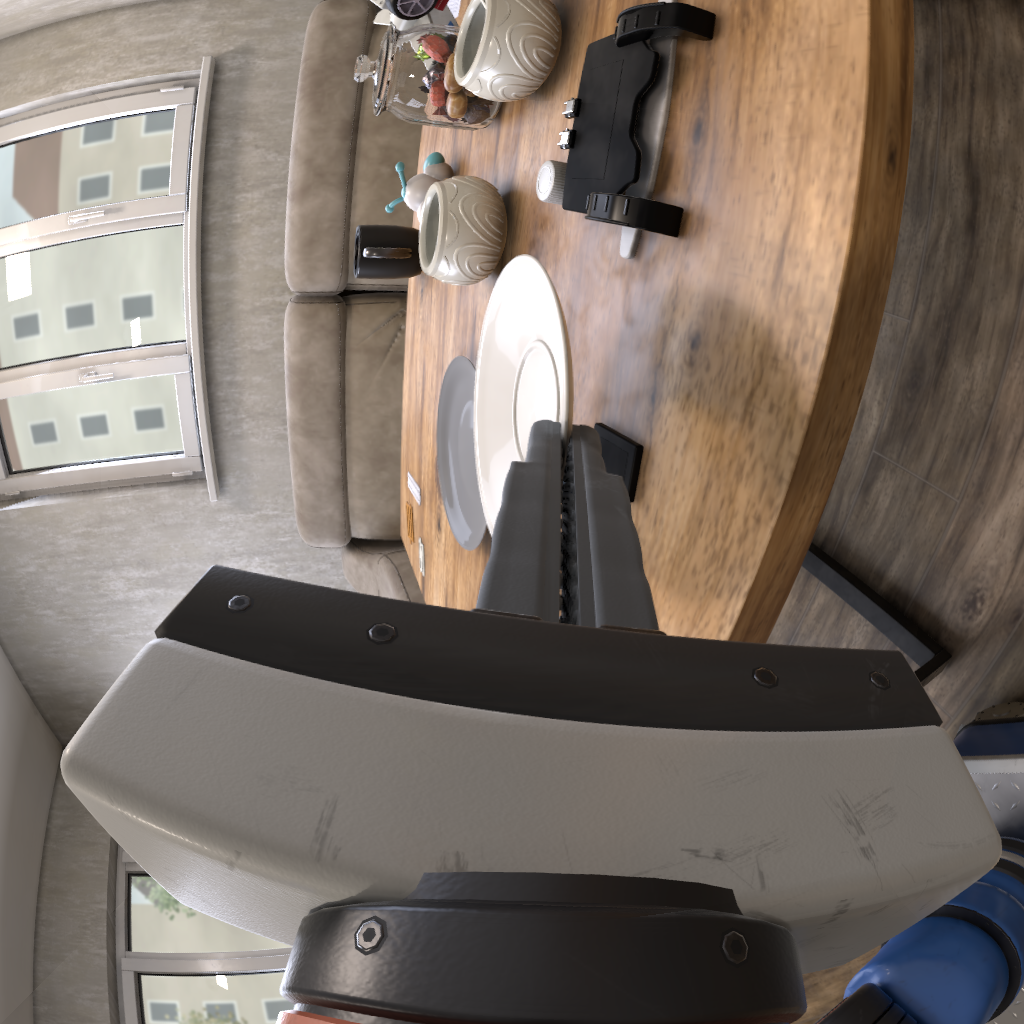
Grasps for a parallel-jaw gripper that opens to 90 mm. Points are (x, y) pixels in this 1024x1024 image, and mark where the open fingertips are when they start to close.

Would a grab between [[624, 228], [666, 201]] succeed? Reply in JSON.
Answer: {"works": false, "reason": "too_narrow"}

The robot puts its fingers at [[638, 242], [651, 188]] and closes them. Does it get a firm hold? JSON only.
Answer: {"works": true}

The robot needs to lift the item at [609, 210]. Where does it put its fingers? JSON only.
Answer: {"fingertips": [[637, 249], [650, 181]]}

